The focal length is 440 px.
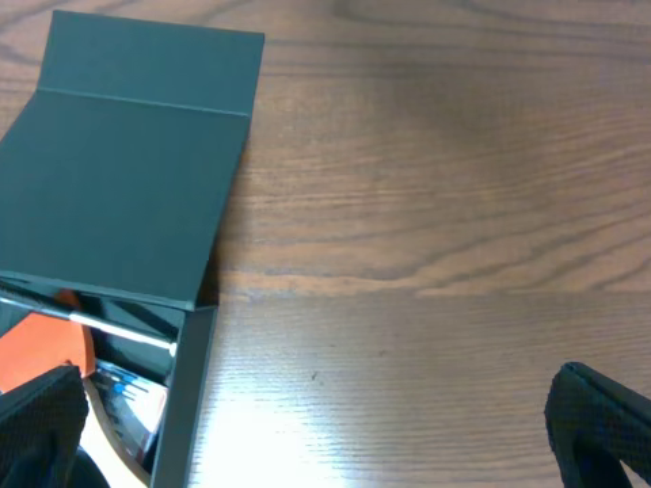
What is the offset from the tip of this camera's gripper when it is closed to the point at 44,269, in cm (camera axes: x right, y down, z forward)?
(-18.8, -1.7, 19.5)

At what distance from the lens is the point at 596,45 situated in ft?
1.30

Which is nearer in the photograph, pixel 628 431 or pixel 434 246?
pixel 628 431

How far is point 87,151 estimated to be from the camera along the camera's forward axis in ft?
1.14

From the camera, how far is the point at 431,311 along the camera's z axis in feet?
1.23

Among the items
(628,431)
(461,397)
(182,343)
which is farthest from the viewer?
(461,397)

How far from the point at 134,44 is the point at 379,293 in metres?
0.31

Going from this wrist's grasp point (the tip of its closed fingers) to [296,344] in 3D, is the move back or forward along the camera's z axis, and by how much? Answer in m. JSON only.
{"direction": "forward", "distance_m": 0.274}

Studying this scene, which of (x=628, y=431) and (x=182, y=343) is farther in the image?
(x=182, y=343)

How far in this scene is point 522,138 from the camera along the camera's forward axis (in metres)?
0.39

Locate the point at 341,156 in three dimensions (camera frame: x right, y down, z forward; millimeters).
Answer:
(13, -76, 383)

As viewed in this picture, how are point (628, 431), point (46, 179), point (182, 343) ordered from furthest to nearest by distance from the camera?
1. point (46, 179)
2. point (182, 343)
3. point (628, 431)

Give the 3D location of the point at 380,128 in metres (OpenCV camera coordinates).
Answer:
(0.047, -0.100, 0.386)

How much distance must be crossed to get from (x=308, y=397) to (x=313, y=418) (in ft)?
0.06

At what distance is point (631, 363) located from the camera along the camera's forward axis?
37.2cm

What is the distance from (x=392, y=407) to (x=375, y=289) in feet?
0.32

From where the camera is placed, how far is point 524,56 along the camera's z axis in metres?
0.39

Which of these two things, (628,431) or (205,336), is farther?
(205,336)

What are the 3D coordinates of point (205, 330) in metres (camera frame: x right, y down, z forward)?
(-0.096, 0.069, 0.344)

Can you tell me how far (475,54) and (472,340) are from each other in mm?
246

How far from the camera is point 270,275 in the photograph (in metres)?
0.37

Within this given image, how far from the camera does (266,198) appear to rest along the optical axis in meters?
0.38

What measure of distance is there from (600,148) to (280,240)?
0.28m

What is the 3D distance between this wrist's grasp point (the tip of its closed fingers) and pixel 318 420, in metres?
0.29

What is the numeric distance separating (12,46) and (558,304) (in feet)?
1.76

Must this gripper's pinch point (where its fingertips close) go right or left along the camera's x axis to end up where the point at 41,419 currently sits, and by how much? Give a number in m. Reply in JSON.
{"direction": "left", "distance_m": 0.042}

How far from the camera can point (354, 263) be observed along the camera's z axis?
376mm
